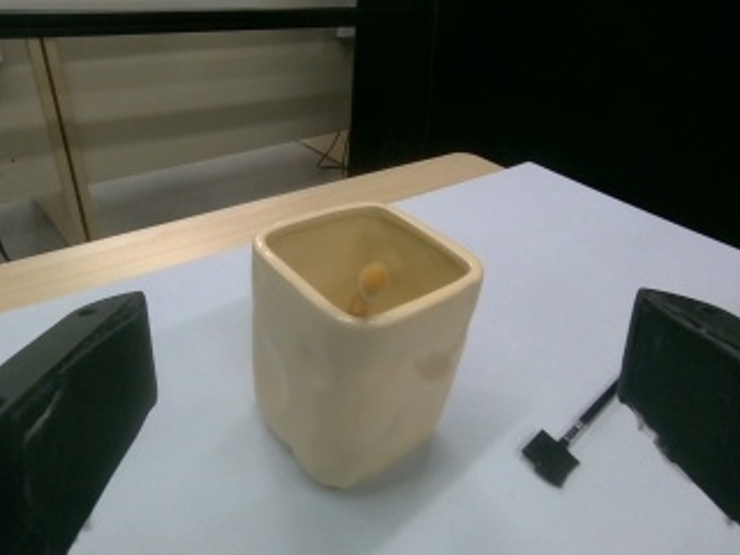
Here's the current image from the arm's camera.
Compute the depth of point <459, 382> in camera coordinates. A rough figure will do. It's roughly 32cm from the lens.
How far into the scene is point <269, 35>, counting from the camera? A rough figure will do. It's roughly 151cm from the lens.
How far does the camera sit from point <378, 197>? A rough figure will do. Point <378, 197> sits about 56cm away.
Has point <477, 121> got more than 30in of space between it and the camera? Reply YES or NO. YES
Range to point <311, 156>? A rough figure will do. I'd say 216cm.
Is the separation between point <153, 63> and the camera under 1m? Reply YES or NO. NO
